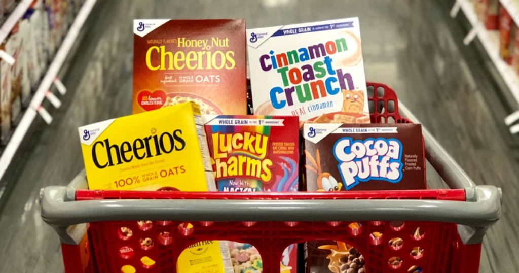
* **depth to the yellow cheerios box seen at (148, 151):** 1.3 m.
* **camera proximity the gray cart handle vs the cocoa puffs box seen at (362, 157):** The gray cart handle.
* **the point at (332, 40) camera distance:** 1.6 m.
* **measured distance the gray cart handle seen at (289, 211) to the cocoa puffs box seen at (362, 157):** 0.2 m.
